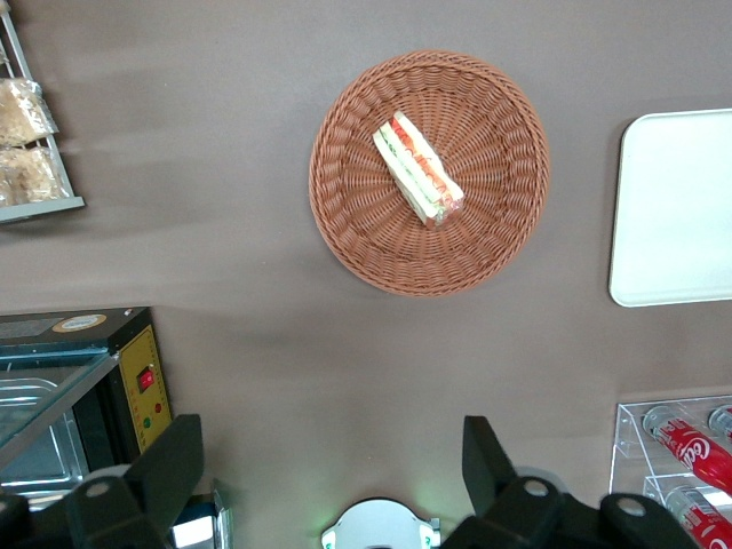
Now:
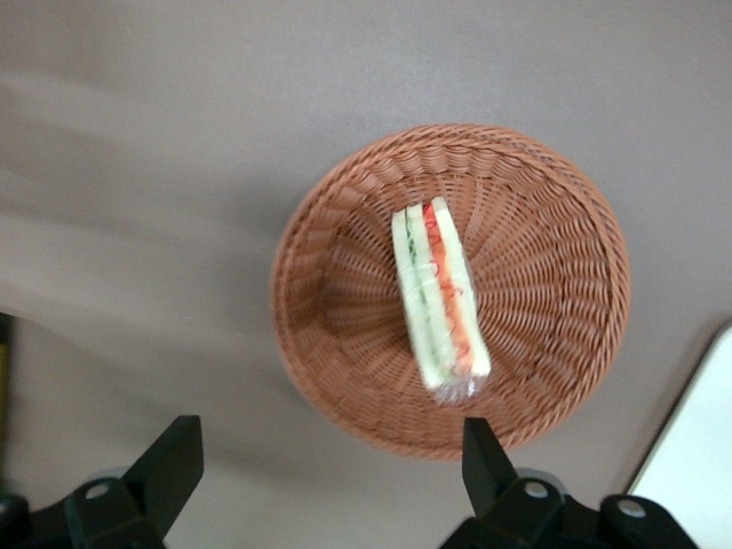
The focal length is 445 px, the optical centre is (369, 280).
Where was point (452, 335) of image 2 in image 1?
[434, 184]
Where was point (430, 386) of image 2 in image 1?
[430, 216]
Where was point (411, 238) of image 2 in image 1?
[388, 143]
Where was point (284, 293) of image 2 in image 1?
[322, 210]
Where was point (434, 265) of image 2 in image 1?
[408, 151]
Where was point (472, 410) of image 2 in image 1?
[476, 250]
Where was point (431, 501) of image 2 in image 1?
[476, 335]
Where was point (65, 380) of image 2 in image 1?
[197, 340]
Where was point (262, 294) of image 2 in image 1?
[307, 227]
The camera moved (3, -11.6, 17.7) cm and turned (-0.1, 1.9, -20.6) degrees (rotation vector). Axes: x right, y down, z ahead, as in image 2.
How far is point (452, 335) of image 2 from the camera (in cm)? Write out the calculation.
In image 1: (434, 184)
Lens distortion: small
Without the rotation = (434, 184) rotated by (0.1, -1.9, 20.6) degrees = (449, 210)
Shift in y = 210 - 335 = -125 px
Pixels from centre = 210 - 280 = -70 px
Depth = (focal length × move down - pixels from centre × move ahead) / shift = (445 × (-11.6) - (-70) × 17.7) / (-125) = (-5162 - (-1239)) / (-125) = -3923 / (-125) = 31.4 cm
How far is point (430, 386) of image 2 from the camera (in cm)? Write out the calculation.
In image 1: (430, 216)
Lens distortion: small
Without the rotation = (430, 216) rotated by (0.1, -1.9, 20.6) degrees = (434, 238)
Shift in y = 238 - 386 = -148 px
Pixels from centre = 238 - 280 = -42 px
Depth = (focal length × move down - pixels from centre × move ahead) / shift = (445 × (-11.6) - (-42) × 17.7) / (-148) = (-5162 - (-743.4)) / (-148) = -4418.6 / (-148) = 29.9 cm
